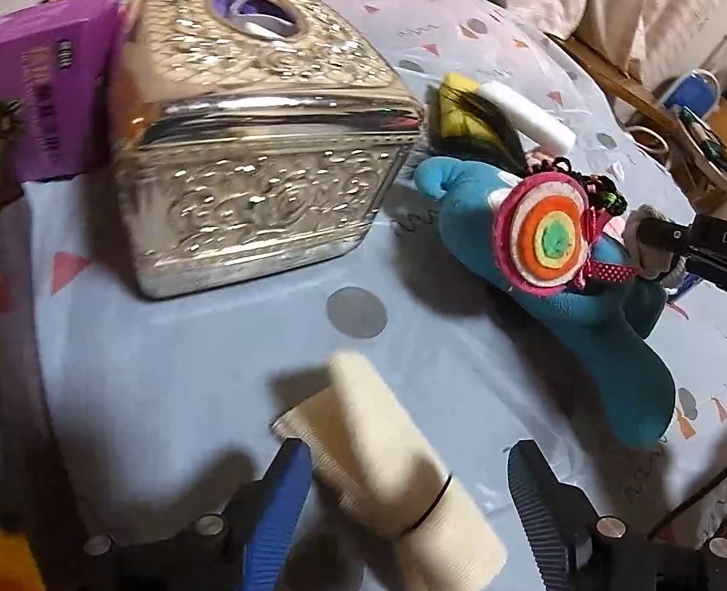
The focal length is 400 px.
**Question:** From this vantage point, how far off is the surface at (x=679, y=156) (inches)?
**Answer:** 50.4 in

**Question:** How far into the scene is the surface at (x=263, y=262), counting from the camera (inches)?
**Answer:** 7.3 in

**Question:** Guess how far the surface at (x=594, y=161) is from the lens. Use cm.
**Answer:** 42.4 cm

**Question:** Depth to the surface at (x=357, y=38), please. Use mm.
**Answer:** 164 mm

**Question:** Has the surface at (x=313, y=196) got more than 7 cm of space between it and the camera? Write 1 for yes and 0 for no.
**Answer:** 1

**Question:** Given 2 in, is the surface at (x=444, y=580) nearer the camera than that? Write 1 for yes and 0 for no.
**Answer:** 0

